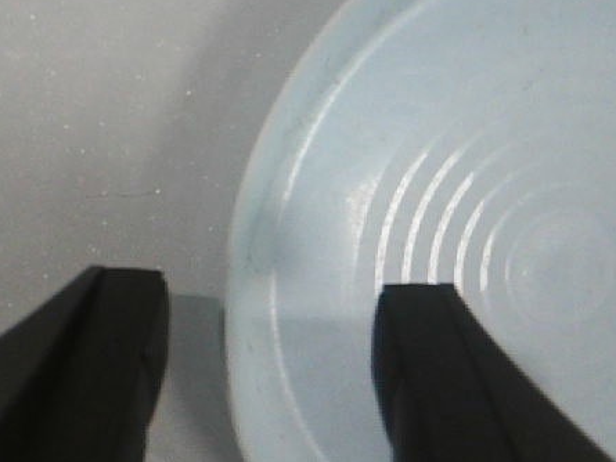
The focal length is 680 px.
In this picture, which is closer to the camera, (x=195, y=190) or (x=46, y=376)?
(x=46, y=376)

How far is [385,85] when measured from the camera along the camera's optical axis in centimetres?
15.6

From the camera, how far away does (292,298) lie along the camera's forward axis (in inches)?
6.27

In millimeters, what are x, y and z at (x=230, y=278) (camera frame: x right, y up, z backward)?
(-17, -10, -149)

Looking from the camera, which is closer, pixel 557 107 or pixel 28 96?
pixel 28 96

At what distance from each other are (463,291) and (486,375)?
0.081 meters

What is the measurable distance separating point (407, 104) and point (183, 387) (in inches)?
3.31

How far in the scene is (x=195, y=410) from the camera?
162 mm

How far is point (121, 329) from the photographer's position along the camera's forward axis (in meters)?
0.098

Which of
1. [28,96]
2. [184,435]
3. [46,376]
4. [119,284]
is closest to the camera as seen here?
[46,376]

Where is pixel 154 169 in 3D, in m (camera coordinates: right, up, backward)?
(-0.034, 0.014, -0.148)

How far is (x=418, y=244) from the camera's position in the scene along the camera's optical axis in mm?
166

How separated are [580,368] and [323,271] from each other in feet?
0.251

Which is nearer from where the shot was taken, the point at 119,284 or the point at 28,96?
the point at 119,284

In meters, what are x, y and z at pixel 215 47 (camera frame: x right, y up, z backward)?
(-0.020, 0.040, -0.146)

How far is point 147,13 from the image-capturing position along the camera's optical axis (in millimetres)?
141

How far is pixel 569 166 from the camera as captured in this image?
17.3 cm

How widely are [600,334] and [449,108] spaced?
74 mm

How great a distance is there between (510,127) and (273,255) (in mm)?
66

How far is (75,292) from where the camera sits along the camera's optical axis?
10.4cm

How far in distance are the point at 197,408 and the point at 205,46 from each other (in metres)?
0.083

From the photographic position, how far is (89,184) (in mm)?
145

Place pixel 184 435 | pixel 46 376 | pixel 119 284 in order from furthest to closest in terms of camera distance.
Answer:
pixel 184 435 > pixel 119 284 > pixel 46 376
